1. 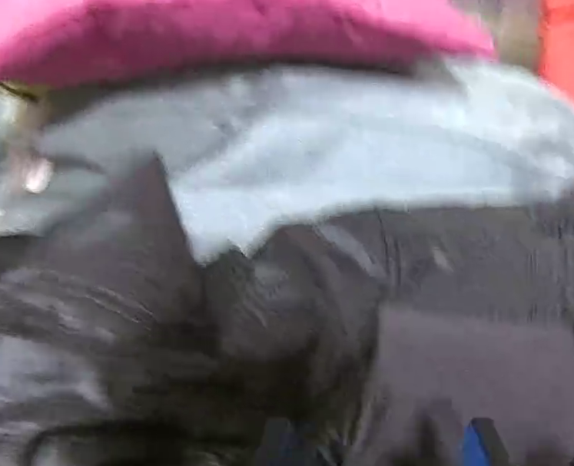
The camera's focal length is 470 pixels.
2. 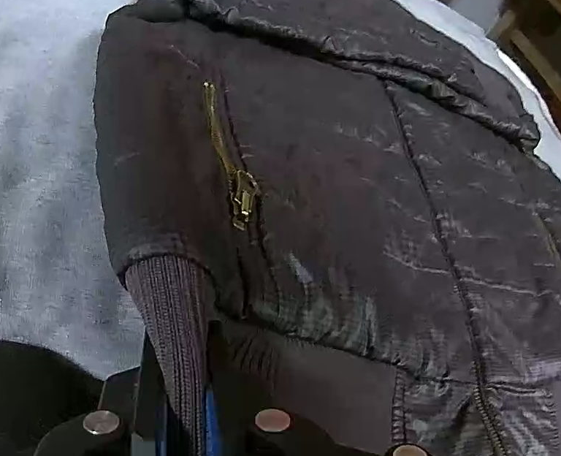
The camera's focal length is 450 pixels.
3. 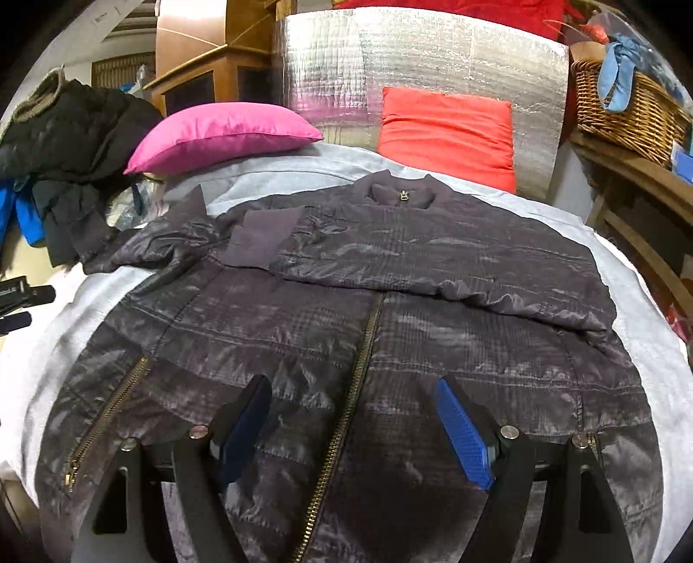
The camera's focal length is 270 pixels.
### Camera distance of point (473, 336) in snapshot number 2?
Roughly 216 millimetres.

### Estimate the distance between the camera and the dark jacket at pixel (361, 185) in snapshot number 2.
I'd say 252 millimetres.

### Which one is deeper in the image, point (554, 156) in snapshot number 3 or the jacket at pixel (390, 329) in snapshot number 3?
Point (554, 156) in snapshot number 3 is further.

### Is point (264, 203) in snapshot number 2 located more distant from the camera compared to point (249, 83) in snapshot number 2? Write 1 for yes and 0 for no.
0

